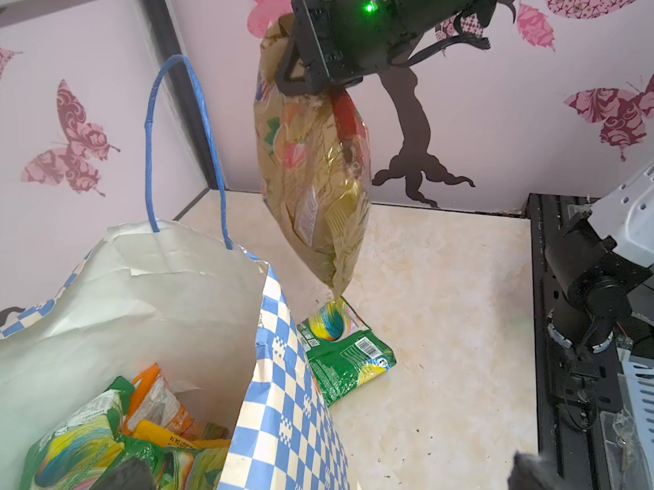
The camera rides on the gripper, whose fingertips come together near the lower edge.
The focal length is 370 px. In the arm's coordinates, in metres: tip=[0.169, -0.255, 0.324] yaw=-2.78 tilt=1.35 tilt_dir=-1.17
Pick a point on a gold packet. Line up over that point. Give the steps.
Gold packet: pixel (318, 172)
Spot straight below the gripper: below the image
Offset right in the image ~ -0.015 m
Offset up in the image ~ 0.286 m
Image right, in the arm's axes = (cos(yaw), sin(yaw)) = (cos(-2.78), sin(-2.78)) = (-0.935, -0.354)
Image up, in the arm's axes = (-sin(yaw), cos(yaw)) = (0.354, -0.935)
Move = offset right * image right + offset up * image up = -0.015 * (-0.935, -0.354) + 0.286 * (0.354, -0.935) = (0.115, -0.262) m
New position = tip + move = (0.169, -0.255) + (0.115, -0.262) = (0.284, -0.517) m
Length of the move = sqrt(0.115**2 + (-0.262)**2) = 0.286 m
Lined up before the move (within 0.02 m)? 0.286 >= 0.02, so no
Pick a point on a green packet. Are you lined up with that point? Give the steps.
Green packet: pixel (347, 355)
Spot straight below the gripper: below the image
Offset right in the image ~ -0.014 m
Offset up in the image ~ 0.260 m
Image right, in the arm's axes = (cos(yaw), sin(yaw)) = (cos(-2.78), sin(-2.78)) = (-0.935, -0.354)
Image up, in the arm's axes = (-sin(yaw), cos(yaw)) = (0.354, -0.935)
Move = offset right * image right + offset up * image up = -0.014 * (-0.935, -0.354) + 0.260 * (0.354, -0.935) = (0.105, -0.238) m
New position = tip + move = (0.169, -0.255) + (0.105, -0.238) = (0.274, -0.493) m
Length of the move = sqrt(0.105**2 + (-0.238)**2) = 0.260 m
Lined up (within 0.02 m)? 0.260 >= 0.02, so no
